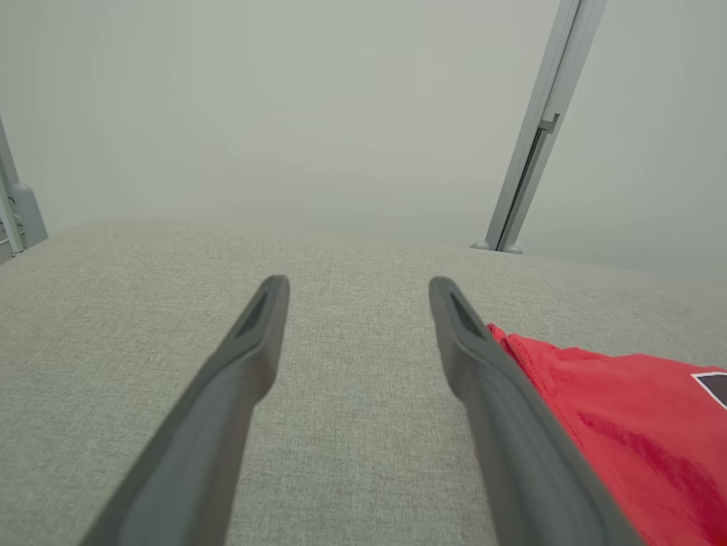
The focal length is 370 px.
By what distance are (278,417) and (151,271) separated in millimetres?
206

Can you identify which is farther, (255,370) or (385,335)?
(385,335)

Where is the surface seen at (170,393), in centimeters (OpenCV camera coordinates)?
(-11.8, 7.4, 22.8)

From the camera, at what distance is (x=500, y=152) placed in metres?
0.674

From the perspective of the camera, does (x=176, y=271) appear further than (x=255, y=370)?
Yes

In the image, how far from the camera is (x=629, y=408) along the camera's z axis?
20.3 cm

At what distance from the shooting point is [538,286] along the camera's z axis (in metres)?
0.384

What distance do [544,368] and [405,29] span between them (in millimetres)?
579

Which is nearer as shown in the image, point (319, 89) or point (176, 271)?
point (176, 271)

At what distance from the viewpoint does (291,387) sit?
0.239 meters

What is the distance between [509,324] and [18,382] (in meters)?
0.352

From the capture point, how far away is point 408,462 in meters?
0.205

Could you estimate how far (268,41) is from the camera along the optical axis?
0.605 m

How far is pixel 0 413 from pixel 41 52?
74.3 centimetres

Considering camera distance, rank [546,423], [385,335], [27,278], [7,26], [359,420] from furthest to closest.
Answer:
[7,26] → [27,278] → [385,335] → [359,420] → [546,423]

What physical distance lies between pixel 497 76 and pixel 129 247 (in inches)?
23.70

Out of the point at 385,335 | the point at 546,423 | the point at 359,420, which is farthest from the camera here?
the point at 385,335

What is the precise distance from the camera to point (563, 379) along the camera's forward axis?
0.219 meters

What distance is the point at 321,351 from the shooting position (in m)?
0.269

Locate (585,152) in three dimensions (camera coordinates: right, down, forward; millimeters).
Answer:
(411, -224, 663)

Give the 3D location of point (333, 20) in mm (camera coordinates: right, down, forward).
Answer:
(-49, -409, 582)

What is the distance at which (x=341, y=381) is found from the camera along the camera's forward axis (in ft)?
0.812

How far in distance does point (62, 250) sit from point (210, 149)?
40.1cm
